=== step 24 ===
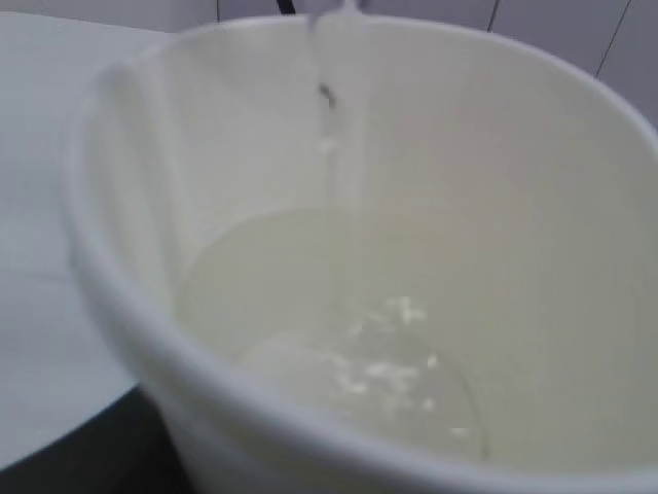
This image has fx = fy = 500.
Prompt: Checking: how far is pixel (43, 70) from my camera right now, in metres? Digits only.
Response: 0.544

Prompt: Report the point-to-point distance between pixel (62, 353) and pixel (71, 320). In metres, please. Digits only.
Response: 0.023

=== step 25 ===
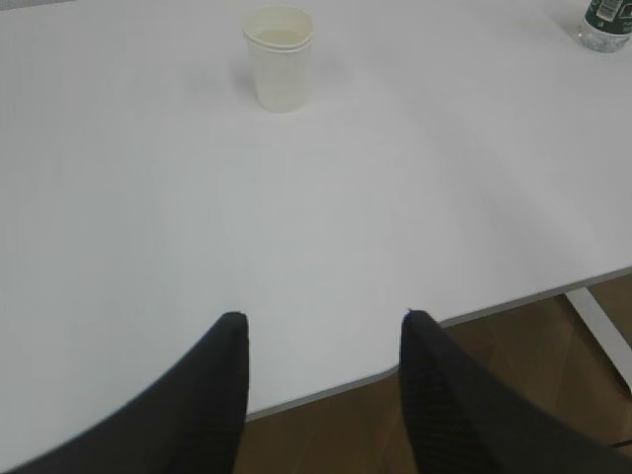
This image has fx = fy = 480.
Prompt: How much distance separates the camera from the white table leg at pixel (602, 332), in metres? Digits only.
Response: 1.182

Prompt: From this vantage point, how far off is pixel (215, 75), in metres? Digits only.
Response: 0.575

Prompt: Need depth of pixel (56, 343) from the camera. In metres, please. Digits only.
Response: 0.366

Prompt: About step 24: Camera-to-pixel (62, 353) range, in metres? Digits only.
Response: 0.273

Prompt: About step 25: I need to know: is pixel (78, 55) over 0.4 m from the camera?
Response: yes

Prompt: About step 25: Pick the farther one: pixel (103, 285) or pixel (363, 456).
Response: pixel (363, 456)

